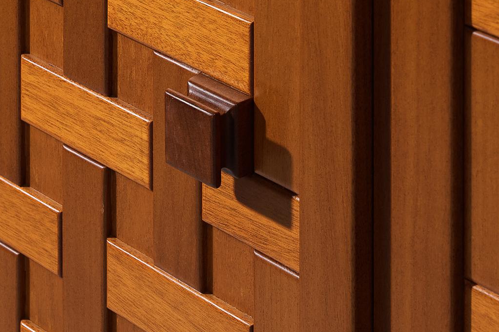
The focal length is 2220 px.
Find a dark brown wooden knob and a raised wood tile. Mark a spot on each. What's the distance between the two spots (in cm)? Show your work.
Dark brown wooden knob: at (208, 130), depth ~ 73.3 cm
Raised wood tile: at (180, 315), depth ~ 77.5 cm
Difference in the image plane ~ 6.5 cm
Depth difference = 77.5 - 73.3 = 4.2 cm
Straight-line distance = sqrt(difference in the image plane**2 + depth difference**2) = sqrt(6.5**2 + 4.2**2) = 7.7 cm
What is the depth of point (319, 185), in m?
0.711
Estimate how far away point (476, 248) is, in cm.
68.0
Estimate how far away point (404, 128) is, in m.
0.689
